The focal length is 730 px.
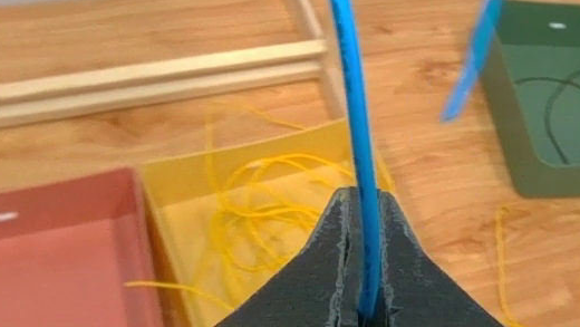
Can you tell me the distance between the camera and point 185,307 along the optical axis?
0.538 m

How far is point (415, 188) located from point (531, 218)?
11.0 centimetres

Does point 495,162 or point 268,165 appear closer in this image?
point 268,165

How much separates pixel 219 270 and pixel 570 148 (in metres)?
0.363

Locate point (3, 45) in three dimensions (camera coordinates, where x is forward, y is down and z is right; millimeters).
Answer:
(675, -107, -255)

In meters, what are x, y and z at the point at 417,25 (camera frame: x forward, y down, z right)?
(0.761, -0.148, 0.138)

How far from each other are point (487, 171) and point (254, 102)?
22.7 cm

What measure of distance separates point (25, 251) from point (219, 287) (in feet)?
0.481

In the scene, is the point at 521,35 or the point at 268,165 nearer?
the point at 268,165

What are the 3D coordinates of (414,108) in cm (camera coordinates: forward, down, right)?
(69.7, -5.3, 12.2)

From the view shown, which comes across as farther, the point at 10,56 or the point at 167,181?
the point at 10,56

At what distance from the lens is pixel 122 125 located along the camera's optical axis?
2.112 feet

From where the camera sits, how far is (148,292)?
1.845 ft

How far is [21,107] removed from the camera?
0.616 metres

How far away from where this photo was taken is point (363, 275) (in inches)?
3.87

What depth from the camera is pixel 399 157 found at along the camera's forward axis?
662 mm

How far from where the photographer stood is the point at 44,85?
60.4cm

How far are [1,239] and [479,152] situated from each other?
0.414 meters

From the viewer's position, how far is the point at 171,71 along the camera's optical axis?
630 millimetres

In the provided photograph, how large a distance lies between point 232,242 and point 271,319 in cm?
51.4

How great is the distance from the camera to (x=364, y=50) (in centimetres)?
73.0

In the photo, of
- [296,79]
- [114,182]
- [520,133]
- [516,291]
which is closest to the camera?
[114,182]

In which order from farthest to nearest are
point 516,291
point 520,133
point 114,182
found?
1. point 520,133
2. point 516,291
3. point 114,182
